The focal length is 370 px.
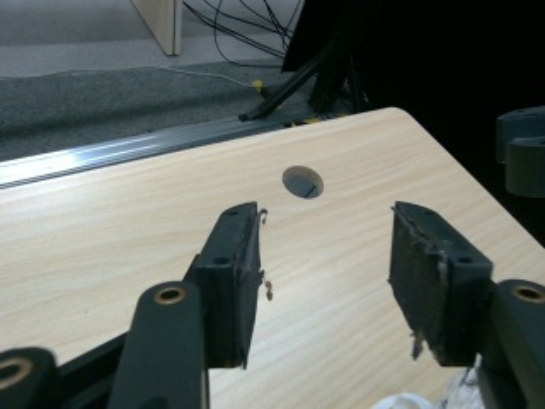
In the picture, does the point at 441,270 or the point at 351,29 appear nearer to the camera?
the point at 441,270

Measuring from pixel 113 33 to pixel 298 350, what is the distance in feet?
5.357

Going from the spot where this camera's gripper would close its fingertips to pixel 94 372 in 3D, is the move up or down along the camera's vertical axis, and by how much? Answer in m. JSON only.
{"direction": "down", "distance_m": 0.020}

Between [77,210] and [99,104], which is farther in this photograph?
[99,104]

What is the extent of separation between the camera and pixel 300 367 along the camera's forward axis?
0.961 ft

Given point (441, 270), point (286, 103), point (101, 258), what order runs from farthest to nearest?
point (286, 103), point (101, 258), point (441, 270)

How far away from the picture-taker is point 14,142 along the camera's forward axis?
111.4 cm

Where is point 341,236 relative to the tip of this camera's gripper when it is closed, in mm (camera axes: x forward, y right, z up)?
(271, 55, -25)

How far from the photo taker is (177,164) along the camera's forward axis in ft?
1.293

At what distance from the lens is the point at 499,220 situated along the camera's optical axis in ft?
1.488

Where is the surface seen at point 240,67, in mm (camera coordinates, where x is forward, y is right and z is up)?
(1614, -133, 594)

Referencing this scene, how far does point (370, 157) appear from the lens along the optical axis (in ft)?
1.556

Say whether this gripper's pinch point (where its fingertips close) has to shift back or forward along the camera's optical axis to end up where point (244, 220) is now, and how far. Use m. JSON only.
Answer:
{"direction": "back", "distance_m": 0.023}

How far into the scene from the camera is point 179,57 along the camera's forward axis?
155.5 centimetres

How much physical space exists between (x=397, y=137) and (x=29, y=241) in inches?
17.51

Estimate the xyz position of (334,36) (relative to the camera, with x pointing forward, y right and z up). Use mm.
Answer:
(1291, 222, 593)

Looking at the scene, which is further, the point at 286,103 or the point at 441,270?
the point at 286,103

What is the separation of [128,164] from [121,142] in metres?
0.891

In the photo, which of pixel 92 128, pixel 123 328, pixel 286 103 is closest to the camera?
pixel 123 328

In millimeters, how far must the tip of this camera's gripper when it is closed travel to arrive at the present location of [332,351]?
228

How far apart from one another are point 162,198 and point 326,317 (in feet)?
0.621

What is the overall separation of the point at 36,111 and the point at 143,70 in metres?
0.410

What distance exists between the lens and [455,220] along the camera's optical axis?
436 mm

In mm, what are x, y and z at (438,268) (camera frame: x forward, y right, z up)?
(71, 33, -13)

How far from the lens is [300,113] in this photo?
150.9cm

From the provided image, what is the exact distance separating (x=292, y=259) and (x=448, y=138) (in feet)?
3.076

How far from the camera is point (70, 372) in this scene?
0.199 ft
